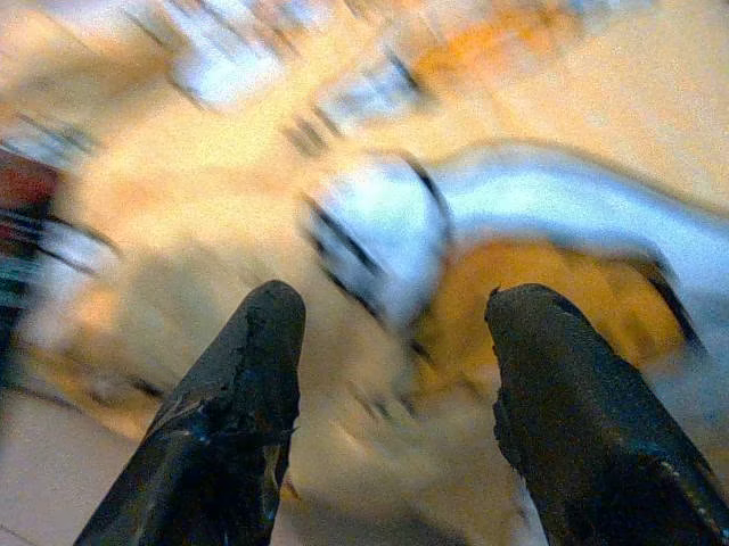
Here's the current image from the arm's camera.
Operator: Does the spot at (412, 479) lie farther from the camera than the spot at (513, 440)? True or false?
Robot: True
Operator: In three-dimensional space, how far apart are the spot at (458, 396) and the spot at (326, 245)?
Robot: 13.1 cm
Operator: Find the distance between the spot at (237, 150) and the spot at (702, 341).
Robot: 35.0 cm
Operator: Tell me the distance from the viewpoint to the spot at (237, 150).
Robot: 39.4 cm
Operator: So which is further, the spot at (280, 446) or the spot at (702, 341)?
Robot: The spot at (702, 341)
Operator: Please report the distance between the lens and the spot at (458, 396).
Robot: 30.4 cm
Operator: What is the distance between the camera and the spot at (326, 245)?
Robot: 30.4 cm
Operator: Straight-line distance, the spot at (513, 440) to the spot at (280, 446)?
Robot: 4.5 cm
